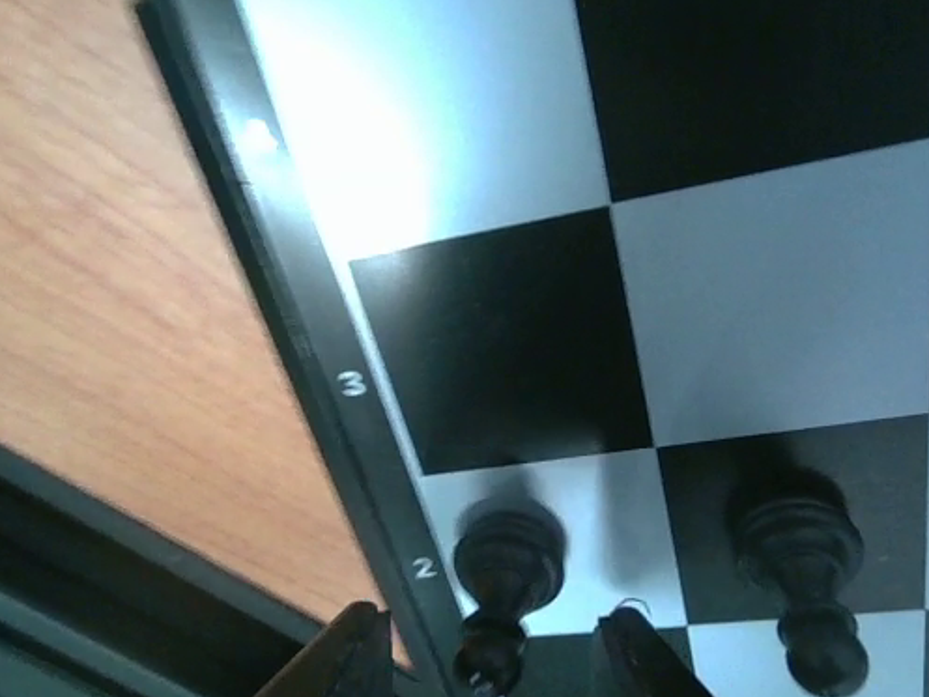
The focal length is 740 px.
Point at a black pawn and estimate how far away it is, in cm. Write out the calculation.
Position in the image: (799, 546)
Opposite edges: (771, 490), (863, 684)
Size in pixels = √((863 − 771)² + (684 − 490)²) = 215 px
Actual size ≈ 2.5 cm
Depth = focal length × actual size / size in pixels = 740 × 2.5 / 215 = 8.6 cm
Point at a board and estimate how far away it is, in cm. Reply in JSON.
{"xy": [632, 225], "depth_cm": 7.9}
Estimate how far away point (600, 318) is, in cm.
8.5
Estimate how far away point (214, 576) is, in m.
0.16
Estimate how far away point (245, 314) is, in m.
0.11
